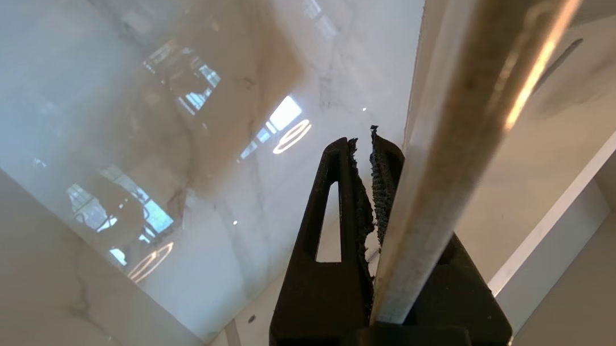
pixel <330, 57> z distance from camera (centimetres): 37
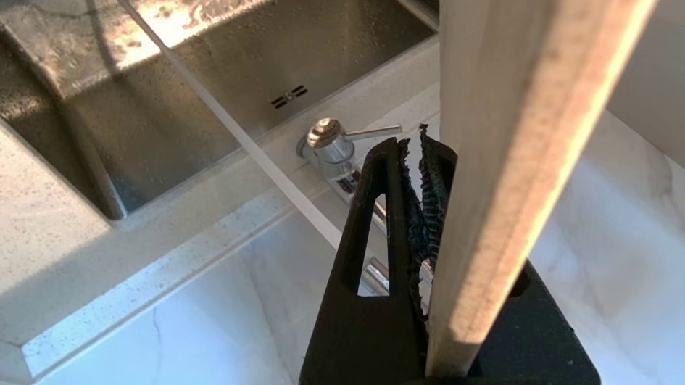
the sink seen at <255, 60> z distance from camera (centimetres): 64
